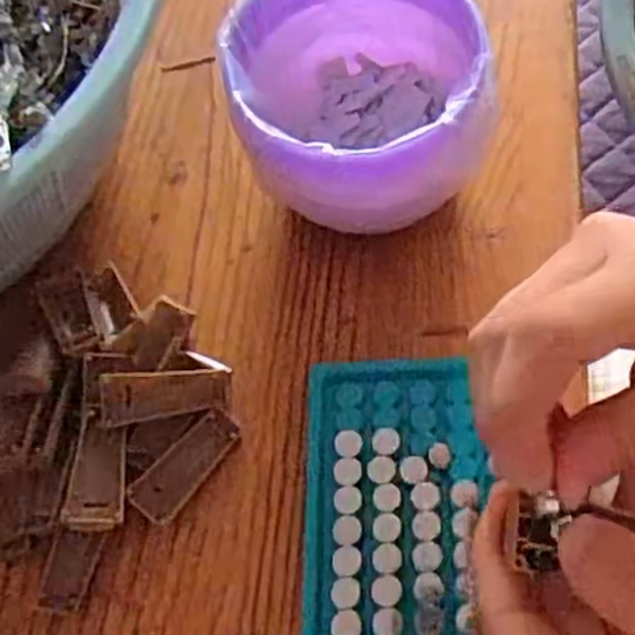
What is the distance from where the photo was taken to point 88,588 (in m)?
0.346

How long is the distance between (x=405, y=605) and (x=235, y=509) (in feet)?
0.261

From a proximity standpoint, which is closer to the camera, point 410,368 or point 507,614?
point 507,614

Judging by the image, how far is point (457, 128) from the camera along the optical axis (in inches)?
12.46

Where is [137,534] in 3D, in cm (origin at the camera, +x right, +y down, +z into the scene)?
(-6.8, 8.4, 35.1)

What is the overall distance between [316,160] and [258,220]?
0.296 feet

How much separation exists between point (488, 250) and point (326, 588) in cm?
16.6

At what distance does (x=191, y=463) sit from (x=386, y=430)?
8.1 cm

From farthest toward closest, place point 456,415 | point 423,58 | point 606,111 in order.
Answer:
point 606,111 → point 423,58 → point 456,415

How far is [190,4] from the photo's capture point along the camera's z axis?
0.482m

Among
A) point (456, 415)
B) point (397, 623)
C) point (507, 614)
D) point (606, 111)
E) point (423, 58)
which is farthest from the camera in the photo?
point (606, 111)

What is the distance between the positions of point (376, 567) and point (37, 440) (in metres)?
0.142

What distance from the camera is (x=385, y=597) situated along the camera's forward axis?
12.71 inches

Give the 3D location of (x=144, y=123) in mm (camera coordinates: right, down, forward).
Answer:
(-86, -102, 440)

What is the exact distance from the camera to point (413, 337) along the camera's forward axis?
376mm

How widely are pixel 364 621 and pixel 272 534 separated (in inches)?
2.08

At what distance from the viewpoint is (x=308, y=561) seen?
1.107ft

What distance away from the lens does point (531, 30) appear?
0.435 m

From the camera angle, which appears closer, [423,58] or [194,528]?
[194,528]

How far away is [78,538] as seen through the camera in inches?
13.82

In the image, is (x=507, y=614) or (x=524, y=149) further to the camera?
(x=524, y=149)

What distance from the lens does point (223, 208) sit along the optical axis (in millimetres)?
413

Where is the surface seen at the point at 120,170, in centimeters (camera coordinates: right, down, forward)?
(-9.5, -7.4, 42.7)
